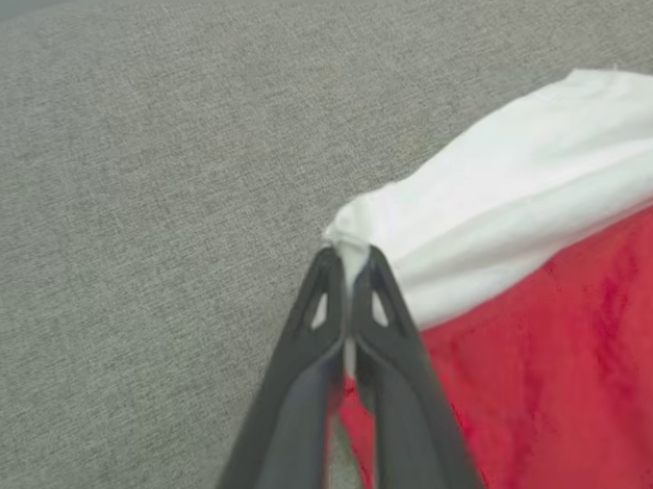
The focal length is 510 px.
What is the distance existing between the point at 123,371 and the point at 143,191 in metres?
0.068

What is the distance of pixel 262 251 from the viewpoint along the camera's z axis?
18.7 cm

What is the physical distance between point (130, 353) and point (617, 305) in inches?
6.69

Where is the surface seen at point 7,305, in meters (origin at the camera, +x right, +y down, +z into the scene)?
(-0.110, 0.021, 0.174)

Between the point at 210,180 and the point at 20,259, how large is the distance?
7.3 centimetres

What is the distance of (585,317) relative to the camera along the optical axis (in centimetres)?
17.8

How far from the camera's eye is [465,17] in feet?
0.806

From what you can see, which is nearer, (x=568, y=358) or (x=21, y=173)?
(x=568, y=358)

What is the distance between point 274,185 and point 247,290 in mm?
44

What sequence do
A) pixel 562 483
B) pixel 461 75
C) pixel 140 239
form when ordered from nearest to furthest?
pixel 562 483, pixel 140 239, pixel 461 75

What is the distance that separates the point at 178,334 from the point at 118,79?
12.0 centimetres

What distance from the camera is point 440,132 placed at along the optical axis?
213 millimetres

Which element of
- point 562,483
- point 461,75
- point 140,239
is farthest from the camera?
point 461,75

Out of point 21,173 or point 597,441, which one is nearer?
point 597,441

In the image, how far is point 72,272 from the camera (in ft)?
0.591

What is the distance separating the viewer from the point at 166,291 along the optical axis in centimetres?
17.9

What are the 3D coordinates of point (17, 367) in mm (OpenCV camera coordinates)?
(-101, 40, 166)

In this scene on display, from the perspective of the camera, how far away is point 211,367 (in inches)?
6.66

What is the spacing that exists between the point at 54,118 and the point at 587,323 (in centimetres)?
22.2

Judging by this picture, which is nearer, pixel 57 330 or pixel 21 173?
pixel 57 330

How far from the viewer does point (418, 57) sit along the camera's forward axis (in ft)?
0.760

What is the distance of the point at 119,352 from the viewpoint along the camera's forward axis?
170 mm

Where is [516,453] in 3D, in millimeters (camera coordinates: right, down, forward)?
(59, 66, 160)
